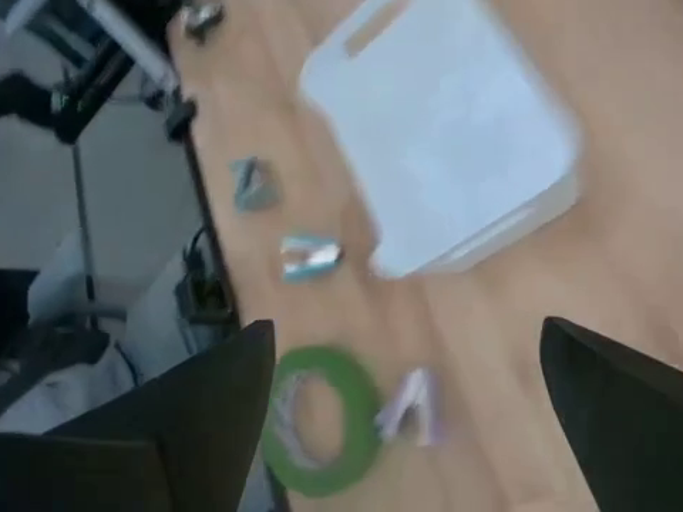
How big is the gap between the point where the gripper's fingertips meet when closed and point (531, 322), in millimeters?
230

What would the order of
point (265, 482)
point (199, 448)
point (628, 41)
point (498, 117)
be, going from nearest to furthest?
1. point (199, 448)
2. point (498, 117)
3. point (628, 41)
4. point (265, 482)

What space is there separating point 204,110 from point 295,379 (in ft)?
1.148

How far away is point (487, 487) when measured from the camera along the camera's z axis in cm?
30.9

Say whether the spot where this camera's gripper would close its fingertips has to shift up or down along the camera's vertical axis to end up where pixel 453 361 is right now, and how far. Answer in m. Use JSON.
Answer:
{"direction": "down", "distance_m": 0.059}

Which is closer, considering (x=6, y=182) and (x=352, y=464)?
(x=352, y=464)

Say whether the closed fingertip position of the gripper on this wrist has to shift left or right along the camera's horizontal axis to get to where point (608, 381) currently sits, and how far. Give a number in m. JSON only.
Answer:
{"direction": "right", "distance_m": 0.030}

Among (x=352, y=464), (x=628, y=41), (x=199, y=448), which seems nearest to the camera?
(x=199, y=448)

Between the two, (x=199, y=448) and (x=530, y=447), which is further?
(x=530, y=447)

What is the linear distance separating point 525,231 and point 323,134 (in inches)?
8.71

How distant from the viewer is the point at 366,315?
388 millimetres

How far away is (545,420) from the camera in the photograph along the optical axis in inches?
11.53

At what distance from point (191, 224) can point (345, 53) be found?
335 mm

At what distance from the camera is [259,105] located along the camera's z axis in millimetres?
508

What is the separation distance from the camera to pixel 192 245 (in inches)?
19.99

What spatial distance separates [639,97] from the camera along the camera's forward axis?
28.5 centimetres

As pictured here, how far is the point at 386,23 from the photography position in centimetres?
35.4

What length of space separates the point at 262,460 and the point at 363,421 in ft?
0.383

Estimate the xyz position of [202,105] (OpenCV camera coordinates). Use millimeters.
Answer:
(-168, -183, 573)

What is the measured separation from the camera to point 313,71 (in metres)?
0.357

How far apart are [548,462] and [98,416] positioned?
0.301 m

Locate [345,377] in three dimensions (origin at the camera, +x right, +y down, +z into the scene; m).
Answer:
(0.004, 0.099, 0.374)

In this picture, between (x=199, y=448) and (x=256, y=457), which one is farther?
(x=256, y=457)

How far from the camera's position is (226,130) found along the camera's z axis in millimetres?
538

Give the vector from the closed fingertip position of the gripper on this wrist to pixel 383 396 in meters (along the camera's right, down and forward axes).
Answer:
(0.017, 0.093, 0.260)

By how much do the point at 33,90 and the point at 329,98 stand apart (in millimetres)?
610

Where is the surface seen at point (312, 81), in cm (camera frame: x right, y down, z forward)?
(-2.2, -13.3, 35.6)
